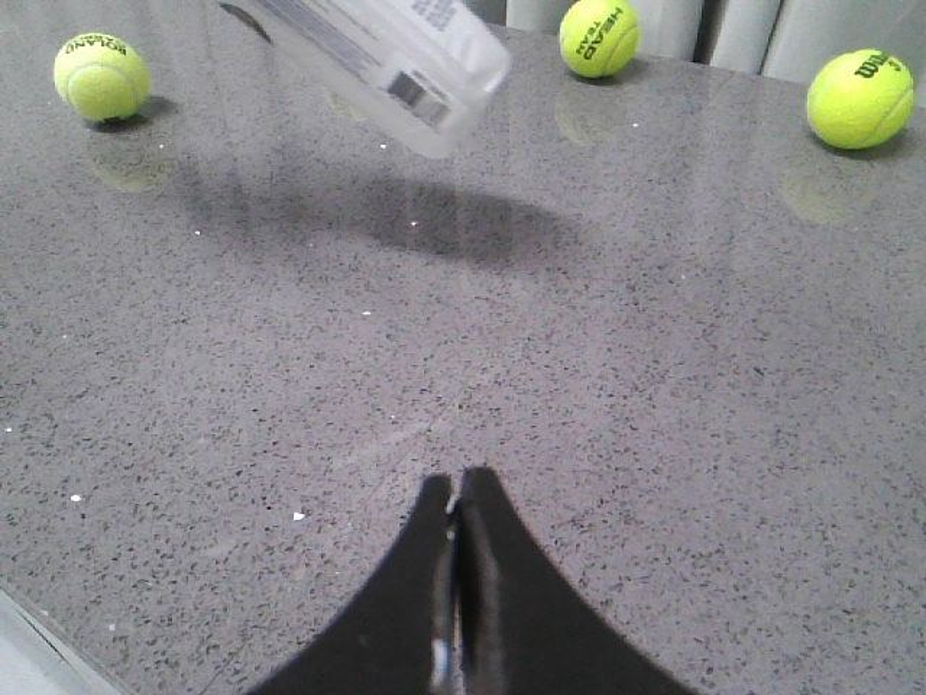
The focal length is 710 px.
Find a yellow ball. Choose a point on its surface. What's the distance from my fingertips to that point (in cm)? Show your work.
Where the fingertips would meet: pixel (476, 526), depth ~ 11.7 cm
Yellow ball: pixel (599, 29), depth ~ 57.7 cm
Forward = object depth - fingertip depth = 57.7 - 11.7 = 46.0 cm
Right of the fingertips ~ 11.1 cm
Down from the fingertips ~ -27.4 cm
Distance = sqrt(forward**2 + right**2 + down**2) = sqrt(46.0**2 + 11.1**2 + (-27.4)**2) = 54.7 cm
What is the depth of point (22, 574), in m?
0.295
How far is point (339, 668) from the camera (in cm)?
6.4
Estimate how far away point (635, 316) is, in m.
0.397
